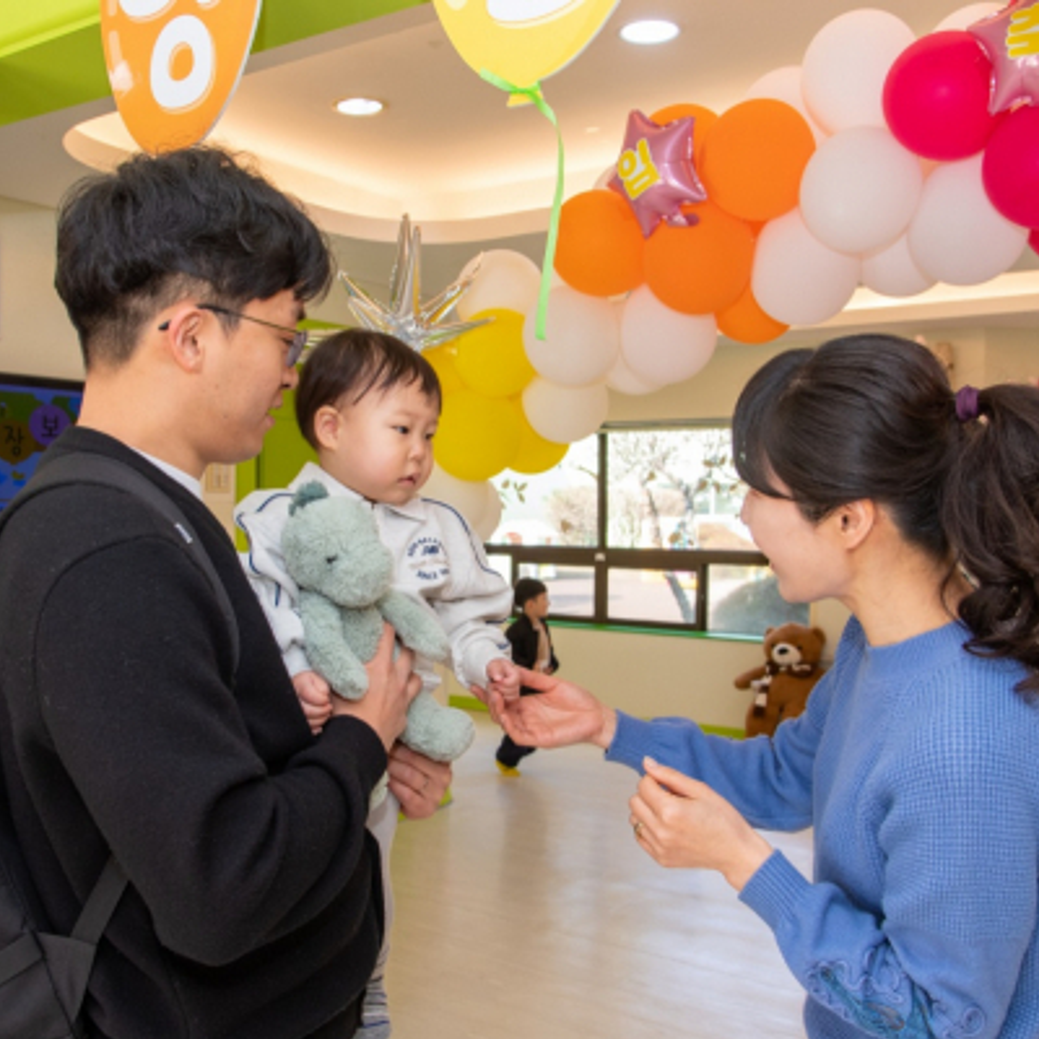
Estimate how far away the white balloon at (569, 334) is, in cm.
339.5
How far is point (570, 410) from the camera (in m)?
3.869
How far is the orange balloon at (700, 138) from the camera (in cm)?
301.5
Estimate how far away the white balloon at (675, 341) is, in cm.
332.4
